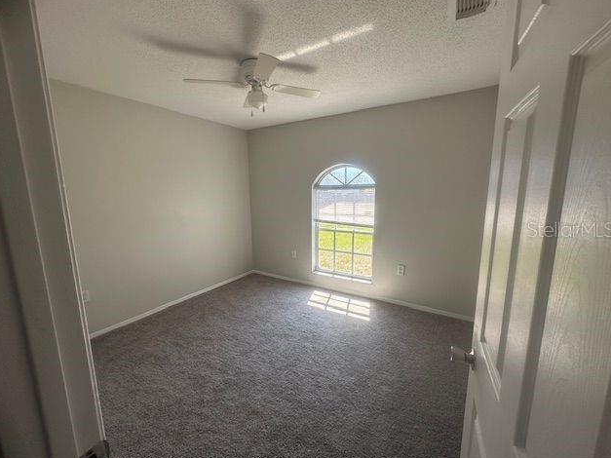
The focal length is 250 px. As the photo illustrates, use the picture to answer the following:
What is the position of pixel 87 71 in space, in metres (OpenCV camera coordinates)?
(-1.79, -1.29, 2.04)

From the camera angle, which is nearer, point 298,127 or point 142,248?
point 142,248

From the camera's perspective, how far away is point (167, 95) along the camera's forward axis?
255cm

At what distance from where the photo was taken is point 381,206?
10.4ft

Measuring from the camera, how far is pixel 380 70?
2050 mm

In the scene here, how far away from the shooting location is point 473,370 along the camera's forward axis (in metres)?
0.90

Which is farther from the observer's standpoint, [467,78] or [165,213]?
[165,213]

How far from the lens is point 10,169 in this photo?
39cm

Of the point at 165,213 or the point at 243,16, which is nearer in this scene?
the point at 243,16

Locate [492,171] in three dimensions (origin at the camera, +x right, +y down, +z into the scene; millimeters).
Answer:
(640, -194, 842)

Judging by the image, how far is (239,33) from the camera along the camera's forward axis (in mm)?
1558

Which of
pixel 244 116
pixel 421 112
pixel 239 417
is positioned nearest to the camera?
pixel 239 417

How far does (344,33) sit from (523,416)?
6.37 ft

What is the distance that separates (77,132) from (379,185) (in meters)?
3.21

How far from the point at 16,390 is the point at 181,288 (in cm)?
328

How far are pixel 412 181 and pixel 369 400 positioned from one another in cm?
228

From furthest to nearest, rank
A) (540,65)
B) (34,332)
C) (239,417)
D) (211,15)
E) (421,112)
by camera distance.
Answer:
(421,112), (239,417), (211,15), (540,65), (34,332)

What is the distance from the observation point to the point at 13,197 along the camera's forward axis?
390mm

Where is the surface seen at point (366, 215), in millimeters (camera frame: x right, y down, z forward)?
(839, -177, 3370)

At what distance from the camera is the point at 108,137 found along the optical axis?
256 centimetres

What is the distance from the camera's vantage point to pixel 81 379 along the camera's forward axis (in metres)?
0.49

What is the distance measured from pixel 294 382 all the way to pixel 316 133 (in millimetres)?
2982

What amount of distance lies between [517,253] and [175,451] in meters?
1.96
